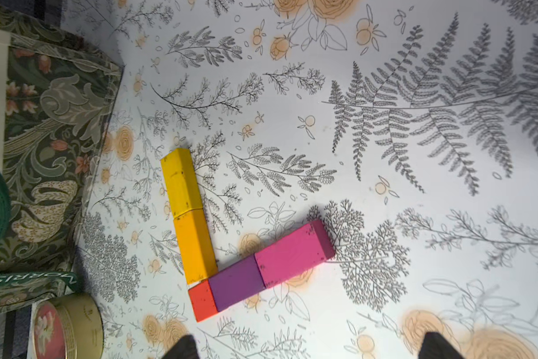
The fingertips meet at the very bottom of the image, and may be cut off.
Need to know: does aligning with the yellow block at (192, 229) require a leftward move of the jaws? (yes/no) Yes.
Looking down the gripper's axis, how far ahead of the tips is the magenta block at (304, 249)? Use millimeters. 110
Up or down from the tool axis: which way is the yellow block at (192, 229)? down
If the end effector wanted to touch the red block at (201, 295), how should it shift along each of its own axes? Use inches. left by 3.8; down by 4.7; forward by 5.3
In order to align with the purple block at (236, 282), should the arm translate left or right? left
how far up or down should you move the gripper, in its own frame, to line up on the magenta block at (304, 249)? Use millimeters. down by 50
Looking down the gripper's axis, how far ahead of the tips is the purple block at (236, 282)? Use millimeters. 124
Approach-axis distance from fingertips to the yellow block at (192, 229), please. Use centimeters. 16.5
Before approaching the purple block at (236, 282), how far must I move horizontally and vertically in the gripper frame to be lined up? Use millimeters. left by 60; down by 95
